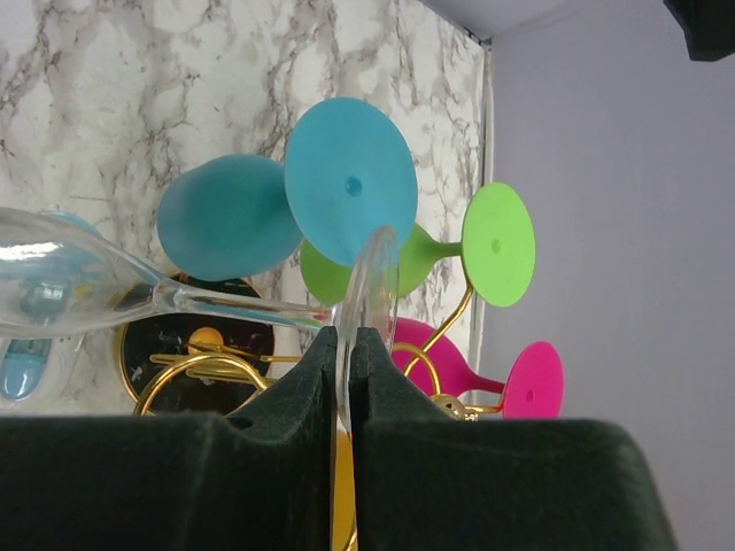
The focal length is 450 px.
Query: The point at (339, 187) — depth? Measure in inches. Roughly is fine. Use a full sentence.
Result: The range from the camera to the point at (339, 187) is 8 in.
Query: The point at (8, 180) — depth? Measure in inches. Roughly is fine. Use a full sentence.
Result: The range from the camera to the point at (8, 180) is 14 in.
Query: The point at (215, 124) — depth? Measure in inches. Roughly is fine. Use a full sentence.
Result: The range from the camera to the point at (215, 124) is 19 in.
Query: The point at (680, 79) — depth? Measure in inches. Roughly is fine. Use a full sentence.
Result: The range from the camera to the point at (680, 79) is 24 in.
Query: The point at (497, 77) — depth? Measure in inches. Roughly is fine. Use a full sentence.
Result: The range from the camera to the point at (497, 77) is 32 in.
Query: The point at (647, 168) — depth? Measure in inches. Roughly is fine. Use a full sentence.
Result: The range from the camera to the point at (647, 168) is 24 in.
